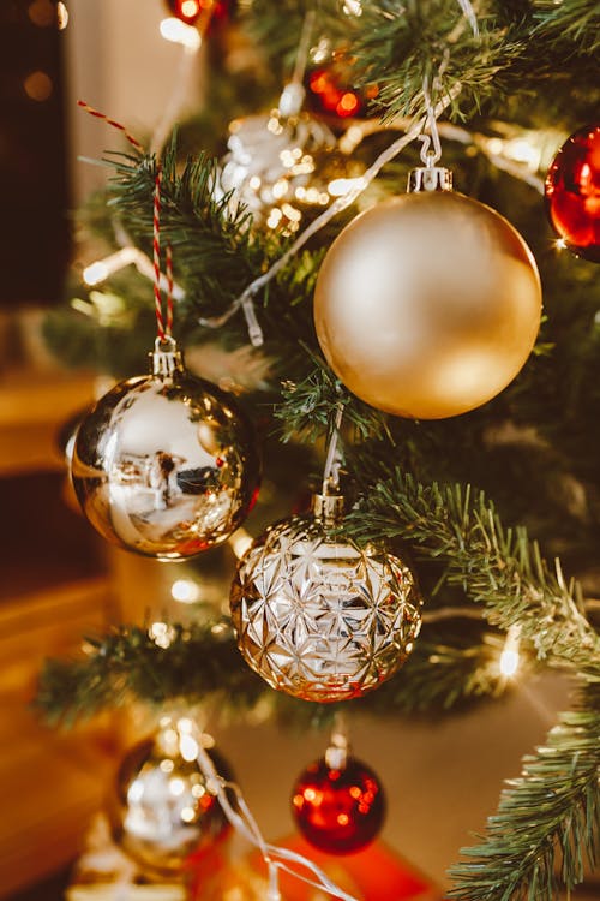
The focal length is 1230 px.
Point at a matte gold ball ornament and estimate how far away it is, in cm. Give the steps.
Location: (427, 304)
Opposite edges: (360, 398), (495, 213)
Span in the image = √((495 - 360)² + (398 - 213)²) = 229 px
Physical span ≈ 7.0 cm
Depth = focal length × physical span / span in the image = 1230 × 7.0 / 229 = 37.6 cm
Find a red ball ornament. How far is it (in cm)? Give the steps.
Location: (339, 806)
Opposite edges: (309, 767), (367, 843)
Span in the image = √((367 - 309)² + (843 - 767)²) = 96 px
Physical span ≈ 4.2 cm
Depth = focal length × physical span / span in the image = 1230 × 4.2 / 96 = 53.8 cm
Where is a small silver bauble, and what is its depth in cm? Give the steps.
Location: (166, 463)
Opposite edges: (163, 352), (168, 559)
Span in the image = √((168 - 163)² + (559 - 352)²) = 207 px
Physical span ≈ 7.3 cm
Depth = focal length × physical span / span in the image = 1230 × 7.3 / 207 = 43.4 cm
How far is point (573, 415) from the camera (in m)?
0.516
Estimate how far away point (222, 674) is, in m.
0.531
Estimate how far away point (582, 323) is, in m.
0.510
